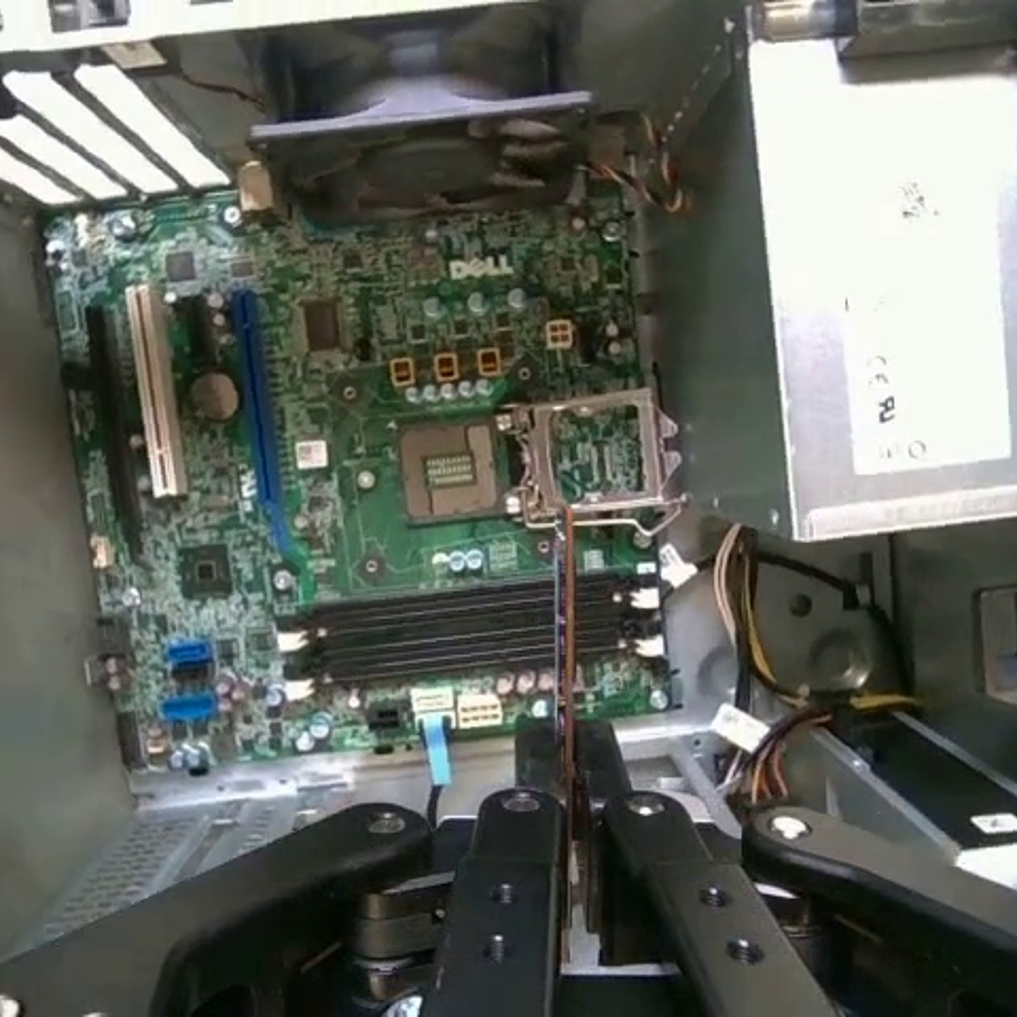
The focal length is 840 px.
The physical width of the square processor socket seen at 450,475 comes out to 1.5 in.
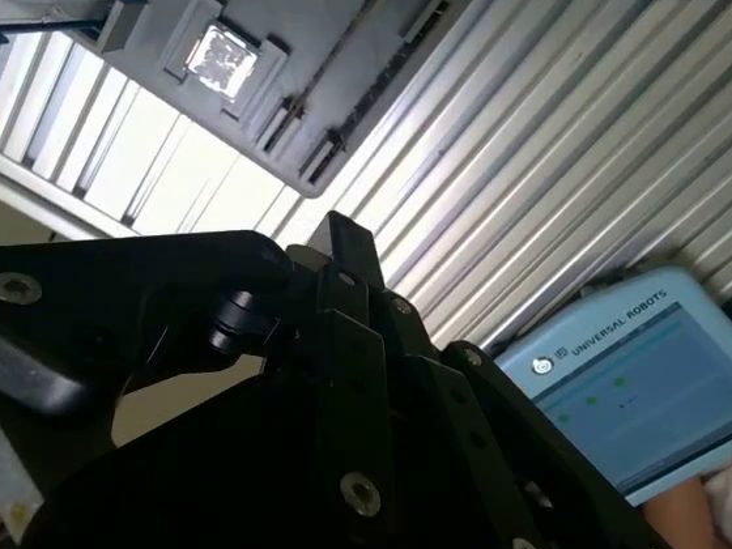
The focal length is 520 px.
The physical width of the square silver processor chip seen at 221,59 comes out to 1.4 in.
